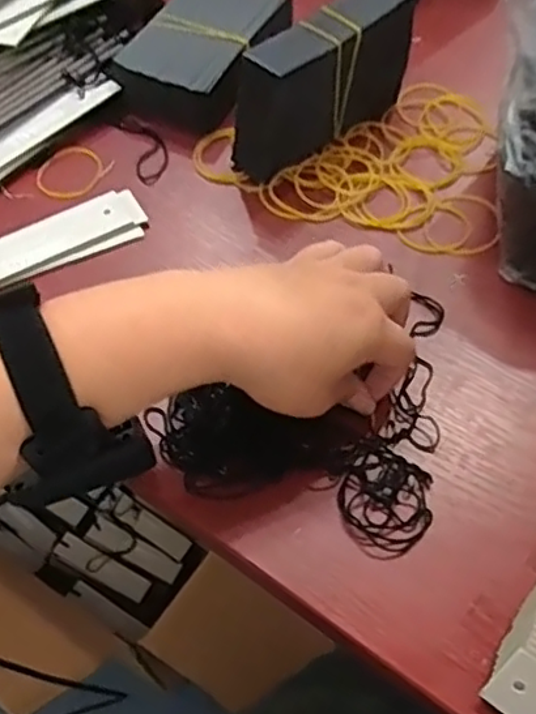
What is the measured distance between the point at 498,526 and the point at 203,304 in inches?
7.45

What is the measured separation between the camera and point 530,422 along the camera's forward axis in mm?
409

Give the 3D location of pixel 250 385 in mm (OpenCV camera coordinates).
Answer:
(-8, 16, 339)

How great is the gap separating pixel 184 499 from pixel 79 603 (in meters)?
0.568

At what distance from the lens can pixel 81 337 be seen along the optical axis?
0.301 metres

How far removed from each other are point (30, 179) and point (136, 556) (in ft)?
1.771

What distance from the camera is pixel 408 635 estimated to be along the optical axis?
33.9cm

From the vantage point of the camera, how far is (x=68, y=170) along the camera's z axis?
1.717ft

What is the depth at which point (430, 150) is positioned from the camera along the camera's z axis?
0.537 metres

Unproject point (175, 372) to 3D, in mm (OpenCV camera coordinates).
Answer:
(-40, 10, 320)

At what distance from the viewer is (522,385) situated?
42.5 cm

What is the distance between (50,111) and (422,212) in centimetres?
26.5

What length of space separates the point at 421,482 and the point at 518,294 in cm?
15.0

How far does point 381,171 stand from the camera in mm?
521

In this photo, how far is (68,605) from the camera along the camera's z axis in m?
0.854

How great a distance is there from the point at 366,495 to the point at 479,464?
0.213 feet

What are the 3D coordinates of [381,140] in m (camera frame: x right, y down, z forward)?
(0.078, -0.144, 0.540)

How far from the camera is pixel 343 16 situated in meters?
0.493
